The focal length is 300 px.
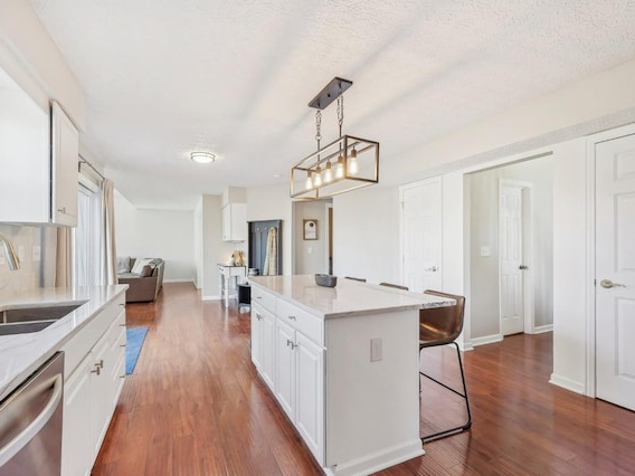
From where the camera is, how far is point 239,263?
6.72 meters

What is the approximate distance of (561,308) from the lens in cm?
277

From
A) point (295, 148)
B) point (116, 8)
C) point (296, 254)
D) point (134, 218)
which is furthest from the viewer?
point (134, 218)

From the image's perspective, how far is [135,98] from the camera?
8.06ft

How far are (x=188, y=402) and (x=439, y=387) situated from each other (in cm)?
209

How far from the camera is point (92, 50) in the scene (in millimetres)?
1845

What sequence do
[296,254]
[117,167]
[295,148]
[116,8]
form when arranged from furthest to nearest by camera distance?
1. [296,254]
2. [117,167]
3. [295,148]
4. [116,8]

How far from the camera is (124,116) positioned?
2.79 metres

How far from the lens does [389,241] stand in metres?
4.81

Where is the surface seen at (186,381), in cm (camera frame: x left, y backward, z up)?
(119, -269, -130)

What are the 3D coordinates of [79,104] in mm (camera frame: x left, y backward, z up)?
(1815, -2252, 1018)

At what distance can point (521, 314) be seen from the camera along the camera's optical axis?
4.27m

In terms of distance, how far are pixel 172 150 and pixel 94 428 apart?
124 inches

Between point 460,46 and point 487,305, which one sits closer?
point 460,46

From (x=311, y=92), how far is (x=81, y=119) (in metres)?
1.79

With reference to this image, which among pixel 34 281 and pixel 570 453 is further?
pixel 34 281

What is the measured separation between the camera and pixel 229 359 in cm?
324

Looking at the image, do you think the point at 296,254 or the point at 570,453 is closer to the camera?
the point at 570,453

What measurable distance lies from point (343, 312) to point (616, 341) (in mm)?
2363

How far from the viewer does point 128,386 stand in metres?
2.59

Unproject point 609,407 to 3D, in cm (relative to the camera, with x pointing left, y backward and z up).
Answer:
(-222, -238, -129)

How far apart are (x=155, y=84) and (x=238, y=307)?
4.29 m

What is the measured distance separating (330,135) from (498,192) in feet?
7.61
